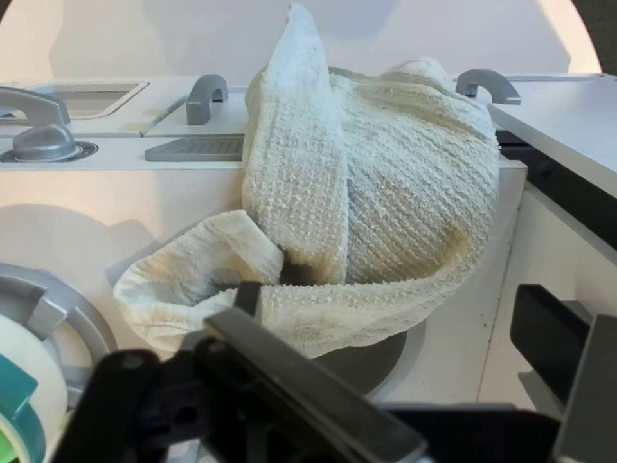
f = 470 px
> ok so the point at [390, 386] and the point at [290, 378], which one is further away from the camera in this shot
the point at [390, 386]
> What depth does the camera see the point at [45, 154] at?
287mm
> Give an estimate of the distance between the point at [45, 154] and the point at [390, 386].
268mm
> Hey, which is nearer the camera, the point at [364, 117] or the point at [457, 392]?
the point at [364, 117]
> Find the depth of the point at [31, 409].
240mm
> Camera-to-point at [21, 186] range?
259mm
